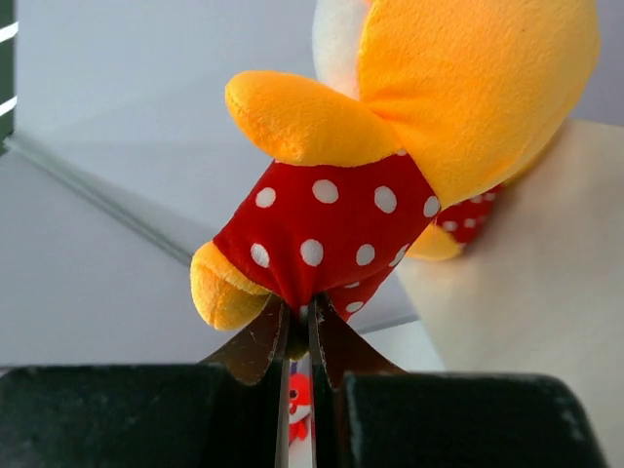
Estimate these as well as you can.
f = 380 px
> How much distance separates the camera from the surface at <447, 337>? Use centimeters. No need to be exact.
27 cm
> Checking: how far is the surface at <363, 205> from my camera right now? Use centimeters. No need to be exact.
13 cm
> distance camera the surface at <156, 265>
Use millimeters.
976 mm
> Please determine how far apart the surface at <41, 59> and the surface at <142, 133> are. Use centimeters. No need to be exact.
21 cm
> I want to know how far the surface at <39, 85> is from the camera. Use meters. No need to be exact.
0.74 m
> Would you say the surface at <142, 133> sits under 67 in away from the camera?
yes
